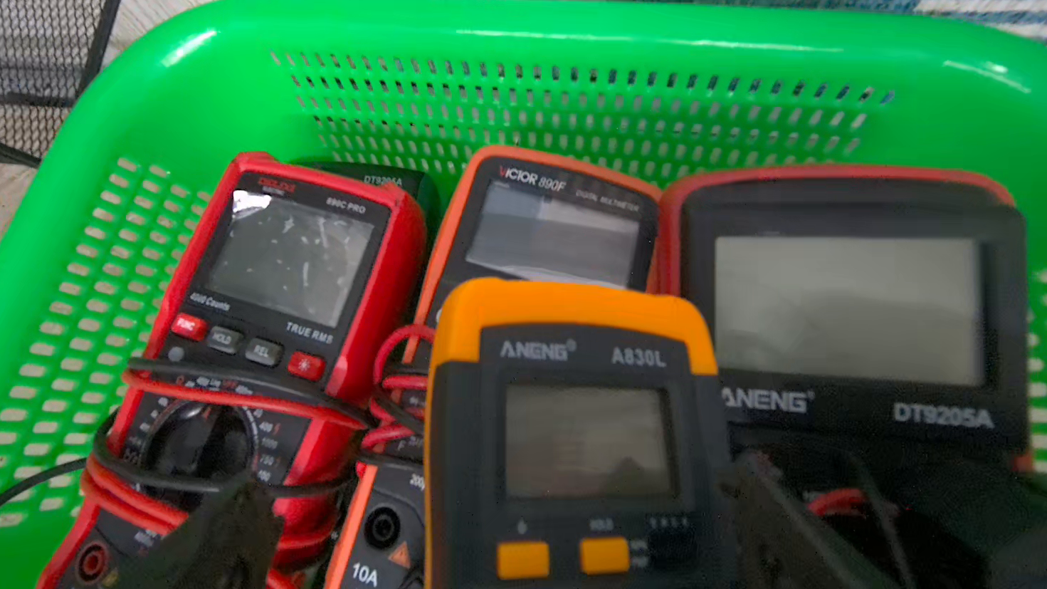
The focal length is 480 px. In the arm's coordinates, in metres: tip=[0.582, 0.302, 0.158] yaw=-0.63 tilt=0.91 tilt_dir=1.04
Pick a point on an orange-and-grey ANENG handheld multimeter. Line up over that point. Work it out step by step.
Orange-and-grey ANENG handheld multimeter: at (584, 442)
Spot straight below the gripper: (502, 502)
Gap right in the picture ≈ 0.017 m
Gap up in the picture ≈ 0.011 m
Picture right, in the arm's axes = (cos(yaw), sin(yaw)) = (cos(-0.63), sin(-0.63)) = (0.808, -0.589)
Picture up, in the arm's axes = (-sin(yaw), cos(yaw)) = (0.589, 0.808)
Move = gap right * picture right + gap up * picture up = 0.017 * (0.808, -0.589) + 0.011 * (0.589, 0.808) = (0.020, -0.001) m
Goal = tip + move = (0.582, 0.302) + (0.020, -0.001) = (0.602, 0.301) m
Distance to move = sqrt(0.020^2 + (-0.001)^2) = 0.02002 m
Lined up to begin with (within 0.02 m)? 0.02002 >= 0.02, so no
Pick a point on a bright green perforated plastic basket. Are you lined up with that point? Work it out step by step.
Bright green perforated plastic basket: at (562, 24)
Spot straight below the gripper: (502, 502)
Gap right in the picture ≈ 0.018 m
Gap up in the picture ≈ 0.143 m
Picture right, in the arm's axes = (cos(yaw), sin(yaw)) = (cos(-0.63), sin(-0.63)) = (0.808, -0.589)
Picture up, in the arm's axes = (-sin(yaw), cos(yaw)) = (0.589, 0.808)
Move = gap right * picture right + gap up * picture up = 0.018 * (0.808, -0.589) + 0.143 * (0.589, 0.808) = (0.099, 0.105) m
Goal = tip + move = (0.582, 0.302) + (0.099, 0.105) = (0.681, 0.407) m
Distance to move = sqrt(0.099^2 + 0.105^2) = 0.144 m
Lined up (within 0.02 m)? 0.144 >= 0.02, so no
